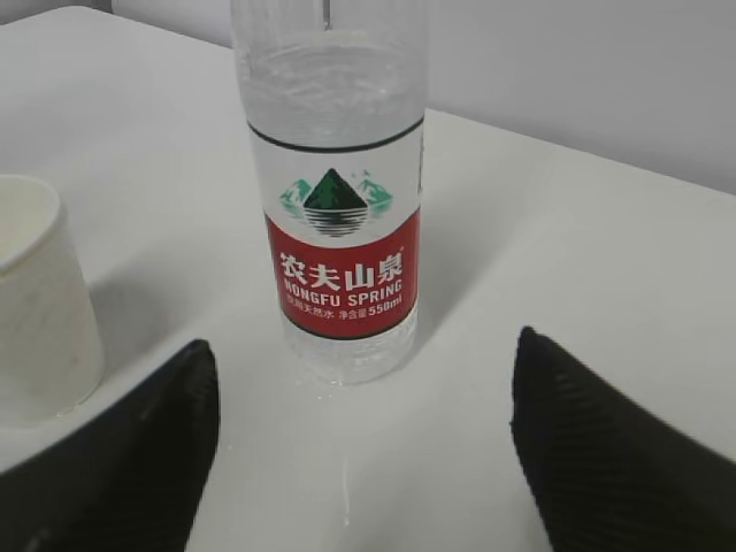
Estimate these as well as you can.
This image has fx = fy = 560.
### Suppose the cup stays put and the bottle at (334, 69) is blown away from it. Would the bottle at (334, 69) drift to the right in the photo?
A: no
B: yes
B

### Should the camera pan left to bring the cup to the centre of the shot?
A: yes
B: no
A

